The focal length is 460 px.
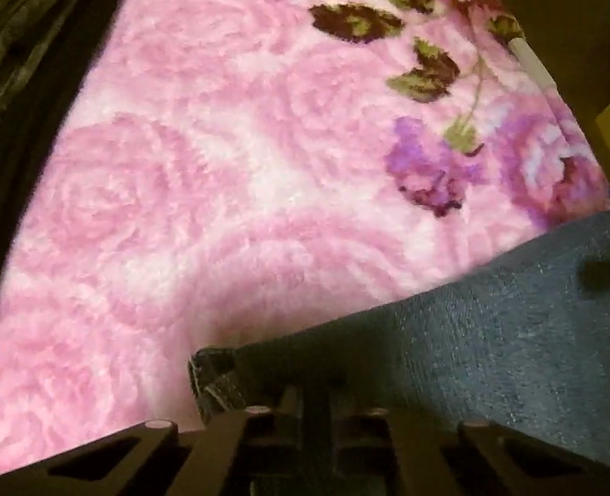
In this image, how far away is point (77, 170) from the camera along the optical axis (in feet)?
0.622

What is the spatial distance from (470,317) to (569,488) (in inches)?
4.56

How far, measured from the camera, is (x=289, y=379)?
0.489 ft

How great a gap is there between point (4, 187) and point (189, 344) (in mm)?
112

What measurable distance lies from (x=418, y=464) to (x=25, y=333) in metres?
0.162

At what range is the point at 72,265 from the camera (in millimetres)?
173

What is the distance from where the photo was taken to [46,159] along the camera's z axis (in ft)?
0.622

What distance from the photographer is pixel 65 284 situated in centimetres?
16.9

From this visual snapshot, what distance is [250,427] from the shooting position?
0.096 meters

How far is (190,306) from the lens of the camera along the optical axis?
17.3 cm

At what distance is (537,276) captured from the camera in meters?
0.177

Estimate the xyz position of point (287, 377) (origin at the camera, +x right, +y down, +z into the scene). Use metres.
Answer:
(-0.006, 0.043, 0.149)

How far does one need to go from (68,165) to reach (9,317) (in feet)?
0.244

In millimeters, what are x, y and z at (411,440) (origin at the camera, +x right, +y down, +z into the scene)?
(22, 39, 85)

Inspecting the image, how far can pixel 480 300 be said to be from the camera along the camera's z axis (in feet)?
0.572

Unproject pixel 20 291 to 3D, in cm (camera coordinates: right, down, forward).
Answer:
(-12.2, 1.6, 16.6)
